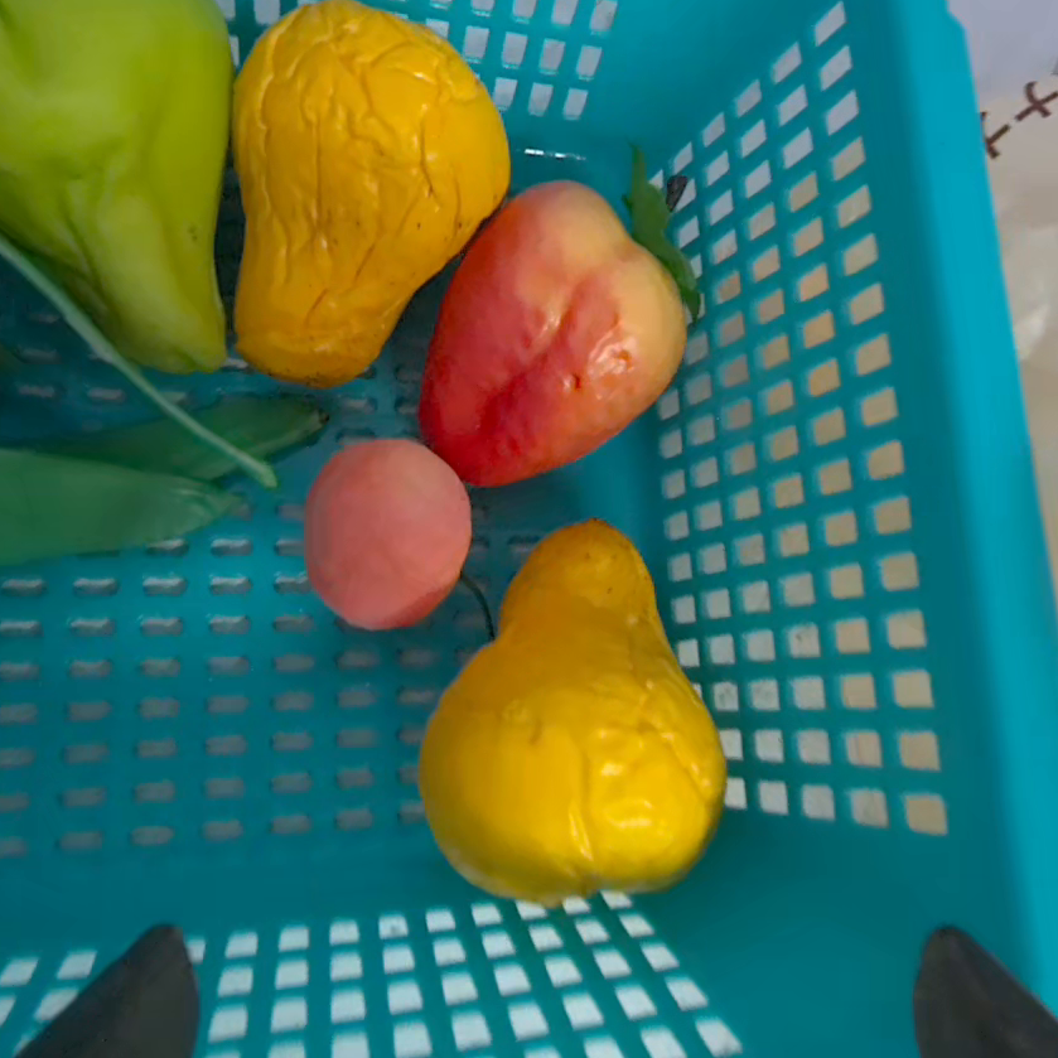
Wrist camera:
**If the red fruit at pixel x=389, y=502 were nudged slightly to the left from the camera's view, would the red fruit at pixel x=389, y=502 and the yellow fruit at pixel x=574, y=771 end up further apart or closer together?**
further apart

**Which direction word would guide someone correctly about where the yellow fruit at pixel x=574, y=771 is relative to the red fruit at pixel x=389, y=502, right or left?**
right

**Scanning the photo bottom row first and moving up, which gets encountered earlier, the red fruit at pixel x=389, y=502 or the yellow fruit at pixel x=574, y=771?**
the yellow fruit

